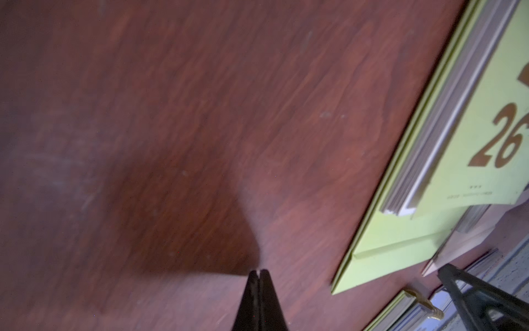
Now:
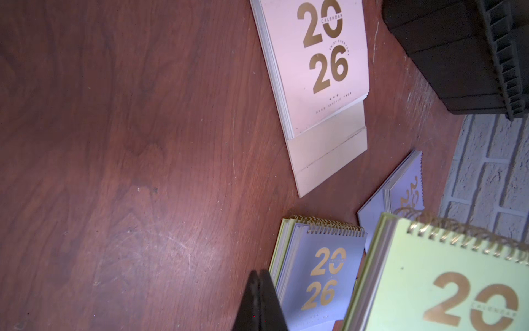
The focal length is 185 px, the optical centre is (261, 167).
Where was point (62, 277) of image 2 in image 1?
hidden
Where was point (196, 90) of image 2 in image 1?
hidden
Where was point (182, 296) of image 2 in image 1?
out of view
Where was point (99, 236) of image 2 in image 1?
[313, 287]
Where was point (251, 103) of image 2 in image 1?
hidden
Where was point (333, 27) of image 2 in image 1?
out of view
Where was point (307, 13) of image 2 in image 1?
out of view
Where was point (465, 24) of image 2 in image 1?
out of view
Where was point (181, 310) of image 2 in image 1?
out of view
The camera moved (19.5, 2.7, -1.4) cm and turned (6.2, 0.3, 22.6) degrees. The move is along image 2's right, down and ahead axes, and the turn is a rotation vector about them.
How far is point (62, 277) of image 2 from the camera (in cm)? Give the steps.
Same point in image 1: hidden, so can't triangulate
Depth: about 13.5 cm
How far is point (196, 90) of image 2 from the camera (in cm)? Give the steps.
Same point in image 1: hidden, so can't triangulate
Depth: about 16.1 cm
